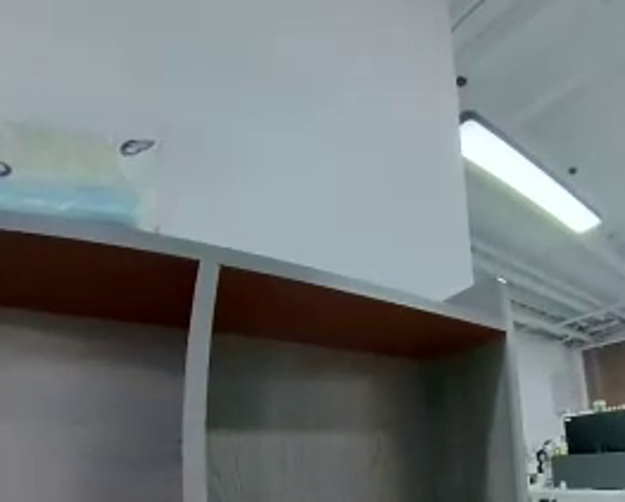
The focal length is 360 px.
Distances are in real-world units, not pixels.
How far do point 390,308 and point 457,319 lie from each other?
62mm

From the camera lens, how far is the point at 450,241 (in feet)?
1.675

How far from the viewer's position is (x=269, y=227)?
0.406 metres

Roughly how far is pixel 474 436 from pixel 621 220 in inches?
120.26

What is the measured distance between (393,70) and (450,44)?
287 mm

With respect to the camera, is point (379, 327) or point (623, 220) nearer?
point (379, 327)

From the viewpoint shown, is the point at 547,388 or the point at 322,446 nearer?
the point at 322,446

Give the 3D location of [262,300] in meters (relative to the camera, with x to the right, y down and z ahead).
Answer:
(-0.035, 0.034, 0.266)

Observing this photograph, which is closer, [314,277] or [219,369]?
[314,277]

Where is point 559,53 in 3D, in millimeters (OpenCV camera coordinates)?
(1055, -1060, 1489)

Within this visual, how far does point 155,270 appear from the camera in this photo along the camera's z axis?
23.2cm

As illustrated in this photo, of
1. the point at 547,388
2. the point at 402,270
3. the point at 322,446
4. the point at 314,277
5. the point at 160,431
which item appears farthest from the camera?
the point at 547,388

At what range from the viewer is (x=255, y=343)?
341 millimetres

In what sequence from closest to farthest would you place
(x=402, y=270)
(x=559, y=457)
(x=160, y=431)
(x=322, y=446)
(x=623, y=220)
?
(x=160, y=431), (x=322, y=446), (x=402, y=270), (x=559, y=457), (x=623, y=220)

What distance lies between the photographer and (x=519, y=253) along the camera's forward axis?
2.998m

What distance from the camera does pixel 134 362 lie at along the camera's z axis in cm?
29.7

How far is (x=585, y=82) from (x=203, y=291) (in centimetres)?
207.1

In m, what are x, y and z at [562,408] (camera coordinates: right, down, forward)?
(3.353, 2.049, 3.786)

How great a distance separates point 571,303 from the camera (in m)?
3.436

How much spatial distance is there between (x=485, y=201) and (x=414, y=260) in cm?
235.5

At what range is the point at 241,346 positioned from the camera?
13.22 inches

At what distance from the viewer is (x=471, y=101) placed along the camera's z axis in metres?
1.881

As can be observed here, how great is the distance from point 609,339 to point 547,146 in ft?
11.214
